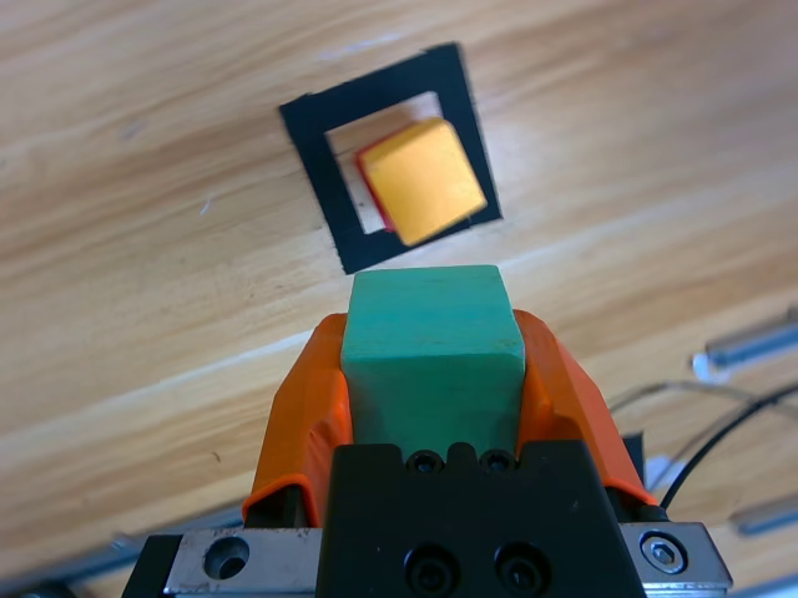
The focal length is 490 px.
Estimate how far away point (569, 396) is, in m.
0.101
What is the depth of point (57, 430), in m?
0.330
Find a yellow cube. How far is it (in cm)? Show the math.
Pixel: (417, 171)
Endpoints: (378, 202), (466, 158)
Span in pixels = √((466 − 378)² + (202 − 158)²) = 98 px
Actual span ≈ 4.1 cm
Distance = focal length × actual span / span in pixels = 490 × 4.1 / 98 = 20.5 cm
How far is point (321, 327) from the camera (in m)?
0.132
